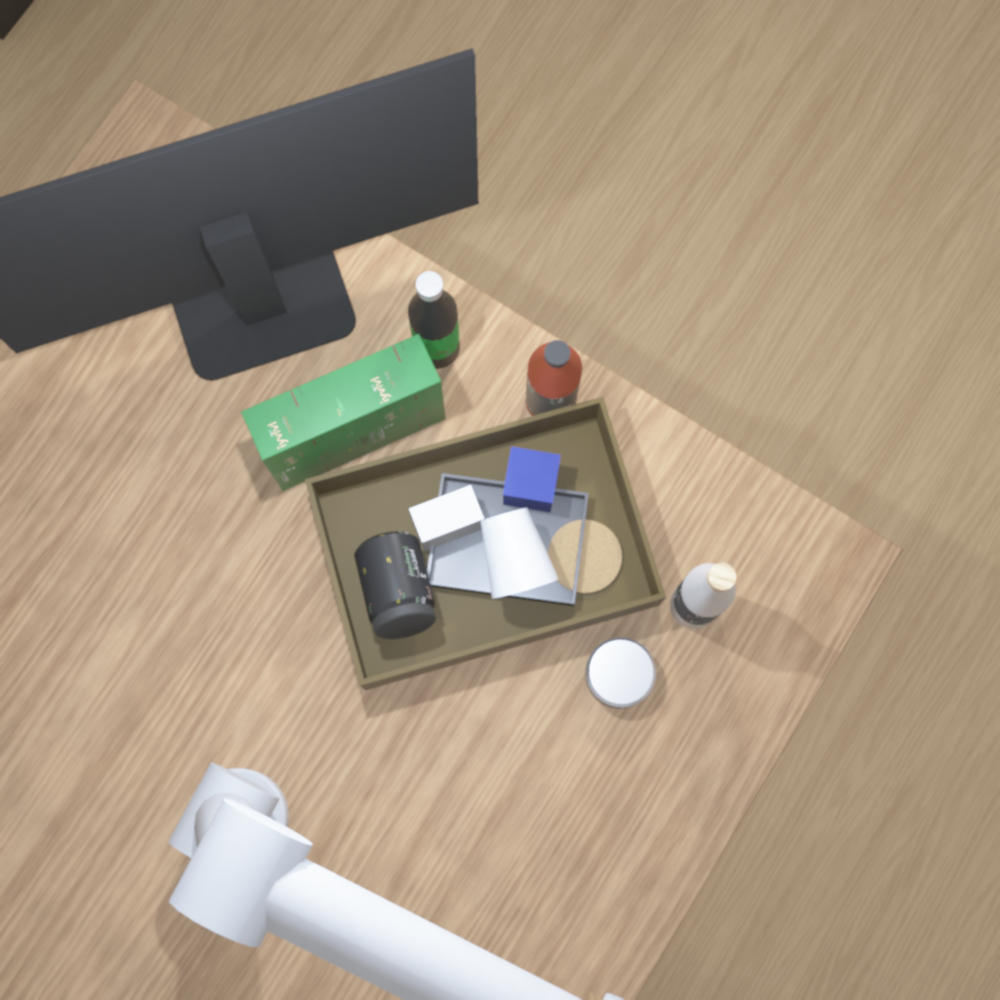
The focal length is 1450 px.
teleop here, will the can at <620, 673> fit between the pads at 0.2 m open? Return a boolean. true
